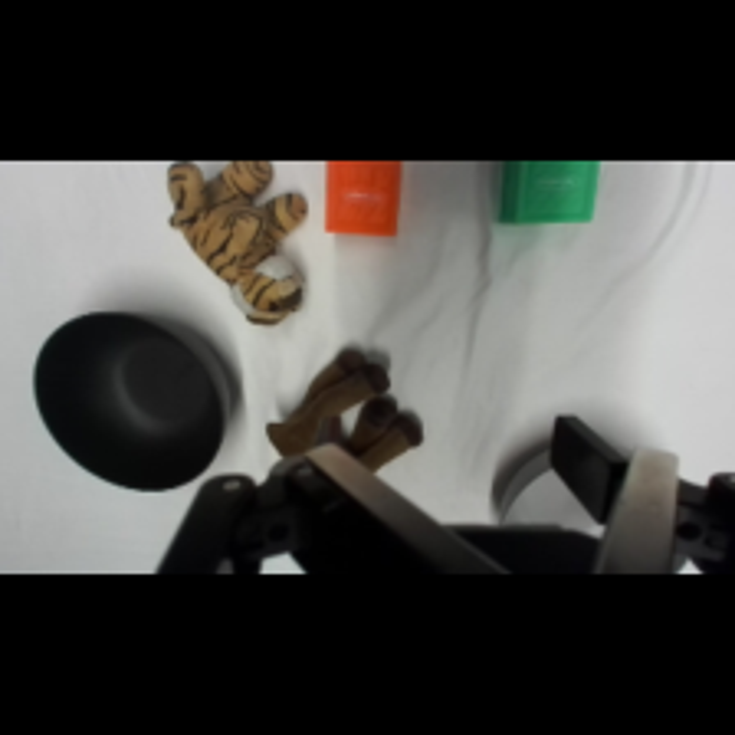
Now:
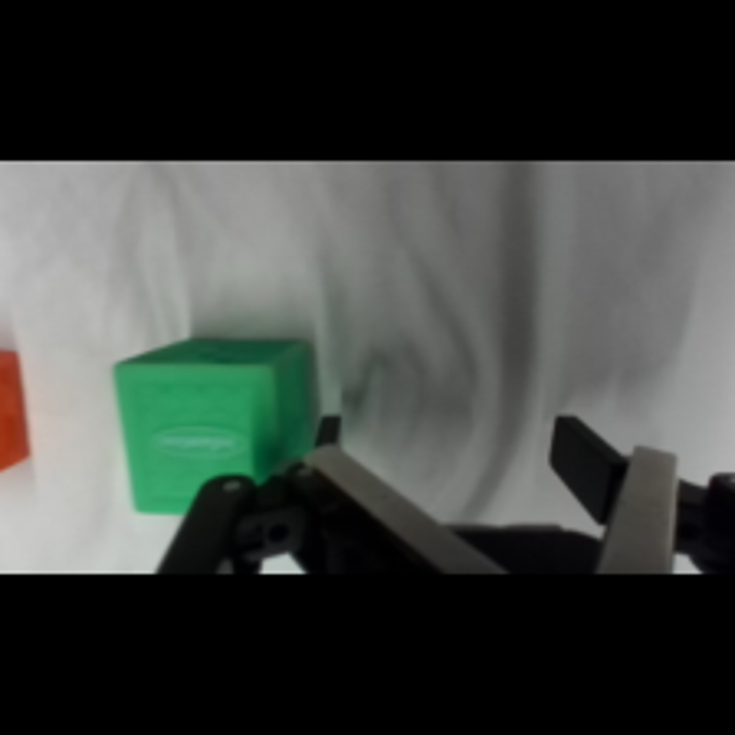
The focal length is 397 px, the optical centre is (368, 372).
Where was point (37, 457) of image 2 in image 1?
[402, 231]
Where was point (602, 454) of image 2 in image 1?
on the gripper
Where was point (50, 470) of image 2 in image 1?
[408, 239]
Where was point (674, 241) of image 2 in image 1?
out of view
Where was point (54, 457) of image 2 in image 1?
[412, 230]
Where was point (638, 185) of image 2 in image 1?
out of view
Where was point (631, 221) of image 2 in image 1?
out of view
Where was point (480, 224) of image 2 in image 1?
out of view
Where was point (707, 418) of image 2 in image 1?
out of view
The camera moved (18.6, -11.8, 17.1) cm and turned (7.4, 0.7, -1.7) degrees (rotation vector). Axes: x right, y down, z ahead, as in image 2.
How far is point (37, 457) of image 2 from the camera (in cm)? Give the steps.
In image 1: (402, 231)
Lens distortion: small
Without the rotation = (402, 231) rotated by (-7.4, -0.7, 1.7) degrees = (399, 288)
Disparity in x = 399 - 37 = 362 px
Pixels from centre = 399 - 368 = 31 px
Depth = (focal length · move right - pixels from centre · move ahead) / disparity = (397 · 18.6 - 31 · 17.1) / 362 = (7384.2 - 530.1) / 362 = 6854.1 / 362 = 18.9 cm
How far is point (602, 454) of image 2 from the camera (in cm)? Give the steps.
In image 1: it moves with the camera, so can't triangulate
Depth by eye ≈ 11.7 cm
